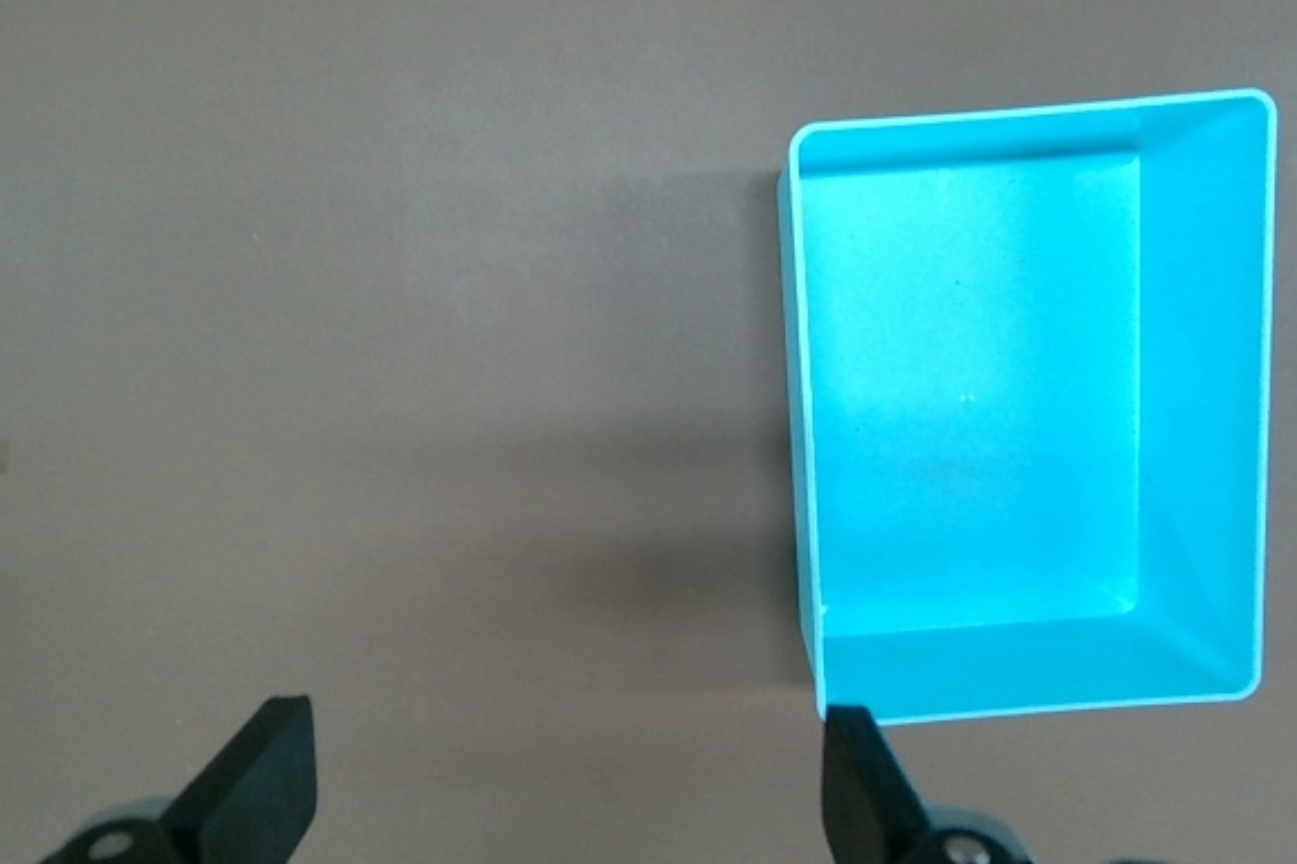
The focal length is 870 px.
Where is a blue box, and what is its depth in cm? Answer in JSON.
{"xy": [1028, 292], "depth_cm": 53.6}
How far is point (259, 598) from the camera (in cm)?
56.6
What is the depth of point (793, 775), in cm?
58.0
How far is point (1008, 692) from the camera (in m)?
0.490
